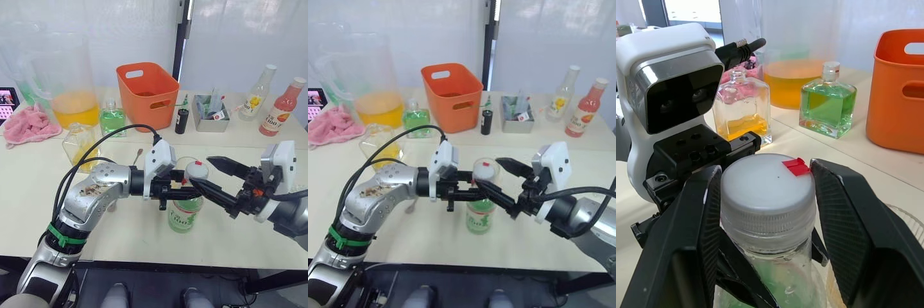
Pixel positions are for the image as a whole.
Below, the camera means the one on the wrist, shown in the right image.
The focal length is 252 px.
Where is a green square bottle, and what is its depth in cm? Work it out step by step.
Pixel: (828, 106)
Edges: (821, 133), (833, 61)
Size in pixels = √((833 − 821)² + (133 − 61)²) = 73 px
Physical size ≈ 12.9 cm
Distance = focal length × physical size / size in pixels = 252 × 12.9 / 73 = 44.5 cm
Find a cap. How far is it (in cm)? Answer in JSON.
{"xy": [767, 186], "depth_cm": 9.5}
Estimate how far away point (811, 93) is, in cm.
45.3
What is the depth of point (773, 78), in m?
0.568
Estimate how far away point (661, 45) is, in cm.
10.8
